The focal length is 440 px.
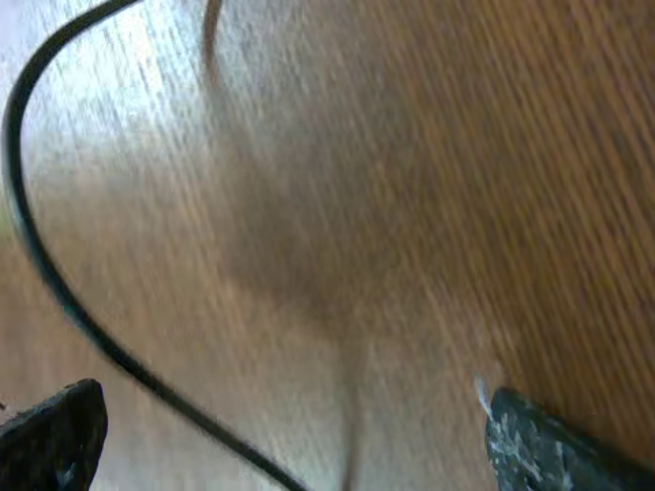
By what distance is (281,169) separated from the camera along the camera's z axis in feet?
0.40

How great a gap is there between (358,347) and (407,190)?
0.137ft

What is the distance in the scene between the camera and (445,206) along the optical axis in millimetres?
109

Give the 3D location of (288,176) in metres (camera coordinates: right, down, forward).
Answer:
(-0.011, -0.019, 0.120)

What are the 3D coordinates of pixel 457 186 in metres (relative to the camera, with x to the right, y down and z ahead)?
(0.031, -0.014, 0.108)

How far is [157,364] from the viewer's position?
0.436 feet

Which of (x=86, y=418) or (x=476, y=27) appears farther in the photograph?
(x=476, y=27)

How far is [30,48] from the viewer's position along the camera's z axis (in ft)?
0.49

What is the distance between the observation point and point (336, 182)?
11.7cm

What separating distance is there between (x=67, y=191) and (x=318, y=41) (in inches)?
3.77

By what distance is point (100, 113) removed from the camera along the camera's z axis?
13.9 centimetres

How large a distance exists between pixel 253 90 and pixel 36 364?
4.72 inches

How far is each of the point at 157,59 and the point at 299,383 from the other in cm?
10.6

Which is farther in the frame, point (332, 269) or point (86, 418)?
point (332, 269)

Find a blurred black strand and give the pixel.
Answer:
(12,152)

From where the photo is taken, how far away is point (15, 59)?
0.15 m

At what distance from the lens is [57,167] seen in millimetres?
144

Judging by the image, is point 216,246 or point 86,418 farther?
point 216,246
